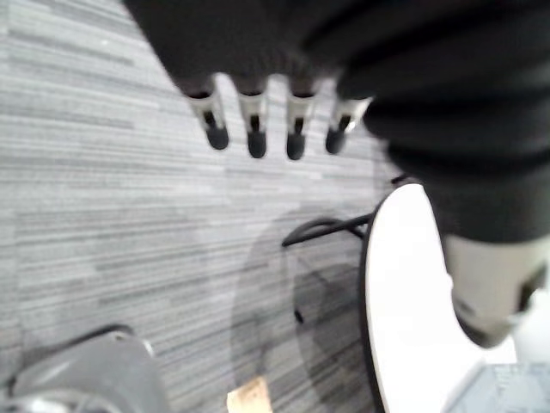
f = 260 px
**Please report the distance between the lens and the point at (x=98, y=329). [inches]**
about 19.3 inches

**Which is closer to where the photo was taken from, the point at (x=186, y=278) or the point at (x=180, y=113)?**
the point at (x=186, y=278)

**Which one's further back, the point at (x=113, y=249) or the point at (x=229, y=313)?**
the point at (x=229, y=313)

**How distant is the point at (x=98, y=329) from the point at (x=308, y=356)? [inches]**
about 20.7 inches

